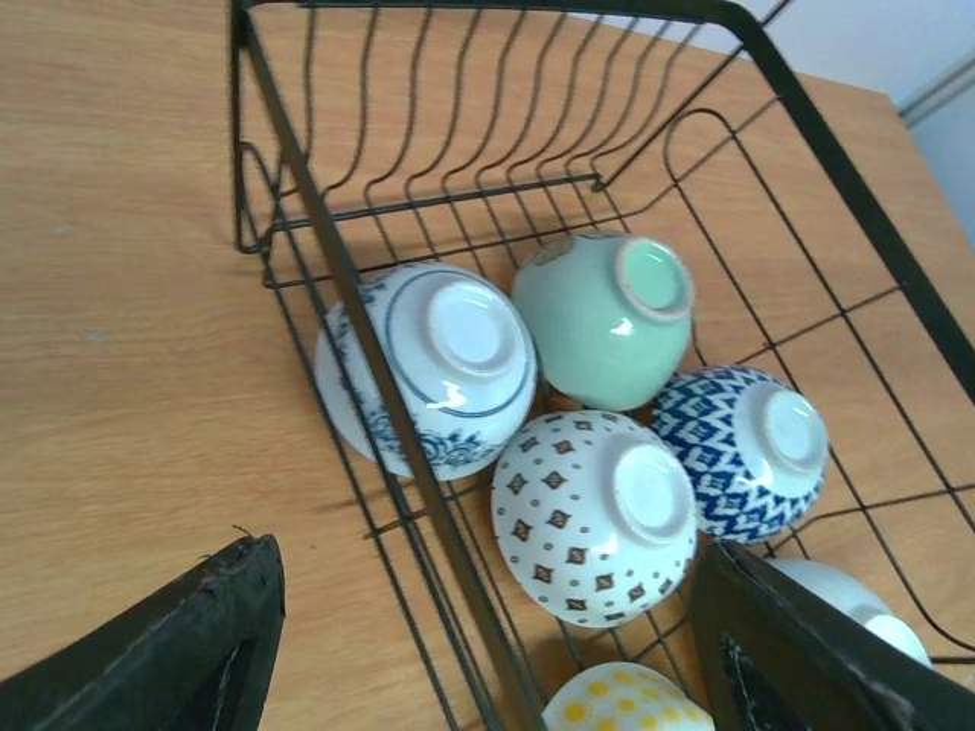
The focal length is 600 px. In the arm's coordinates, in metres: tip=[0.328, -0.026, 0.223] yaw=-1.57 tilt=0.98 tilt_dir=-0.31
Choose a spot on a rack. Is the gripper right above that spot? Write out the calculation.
Rack: at (482, 181)
Going straight down, the gripper lands at: (291, 624)
Offset right in the picture ≈ 0.085 m
Offset up in the picture ≈ 0.286 m
Picture right, in the arm's axes = (cos(yaw), sin(yaw)) = (cos(-1.57), sin(-1.57)) = (0.001, -1.000)
Picture up, in the arm's axes = (-sin(yaw), cos(yaw)) = (1.000, 0.001)
Move = offset right × picture right + offset up × picture up = 0.085 × (0.001, -1.000) + 0.286 × (1.000, 0.001) = (0.286, -0.085) m
Goal = tip + move = (0.328, -0.026) + (0.286, -0.085) = (0.614, -0.111) m
Distance to move = √(0.286² + (-0.085)²) = 0.298 m
Lined up (within 0.02 m)? 0.298 ≥ 0.02, so no
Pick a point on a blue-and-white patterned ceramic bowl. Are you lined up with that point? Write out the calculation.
Blue-and-white patterned ceramic bowl: at (750, 442)
Going straight down, the gripper lands at: (291, 624)
Offset right in the picture ≈ 0.225 m
Offset up in the picture ≈ 0.097 m
Picture right, in the arm's axes = (cos(yaw), sin(yaw)) = (cos(-1.57), sin(-1.57)) = (0.001, -1.000)
Picture up, in the arm's axes = (-sin(yaw), cos(yaw)) = (1.000, 0.001)
Move = offset right × picture right + offset up × picture up = 0.225 × (0.001, -1.000) + 0.097 × (1.000, 0.001) = (0.097, -0.225) m
Goal = tip + move = (0.328, -0.026) + (0.097, -0.225) = (0.425, -0.251) m
Distance to move = √(0.097² + (-0.225)²) = 0.245 m
Lined up (within 0.02 m)? 0.245 ≥ 0.02, so no
